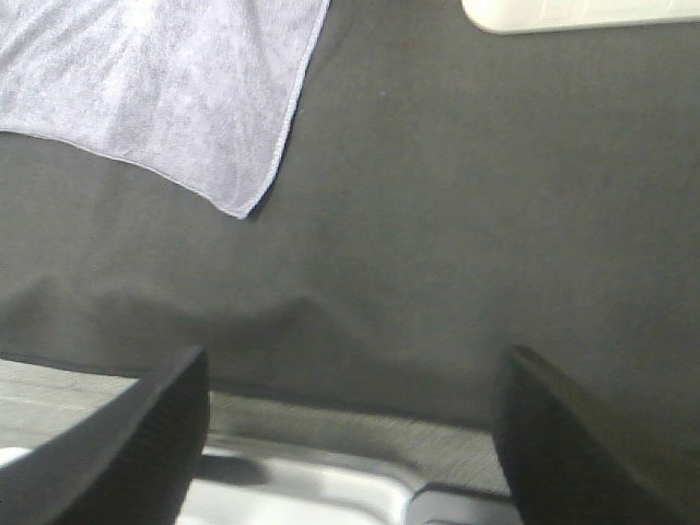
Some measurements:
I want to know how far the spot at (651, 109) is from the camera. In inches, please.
13.5in
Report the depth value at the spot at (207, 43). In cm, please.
42.1cm
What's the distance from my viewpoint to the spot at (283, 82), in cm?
39.9cm
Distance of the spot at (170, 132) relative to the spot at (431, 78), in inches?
7.7in
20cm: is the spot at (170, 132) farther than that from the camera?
Yes
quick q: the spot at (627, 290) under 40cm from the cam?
Yes
